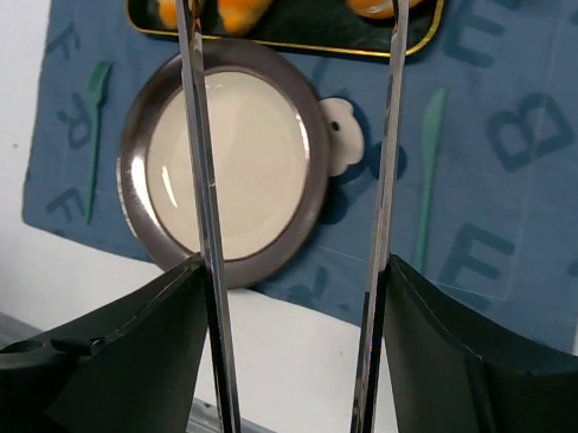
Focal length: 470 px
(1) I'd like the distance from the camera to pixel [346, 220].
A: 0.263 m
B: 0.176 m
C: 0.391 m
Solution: C
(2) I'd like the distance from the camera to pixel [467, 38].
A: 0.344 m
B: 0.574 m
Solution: A
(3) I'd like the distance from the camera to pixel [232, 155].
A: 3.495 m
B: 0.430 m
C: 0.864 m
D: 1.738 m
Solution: B
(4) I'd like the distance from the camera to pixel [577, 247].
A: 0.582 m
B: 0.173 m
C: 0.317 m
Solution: C
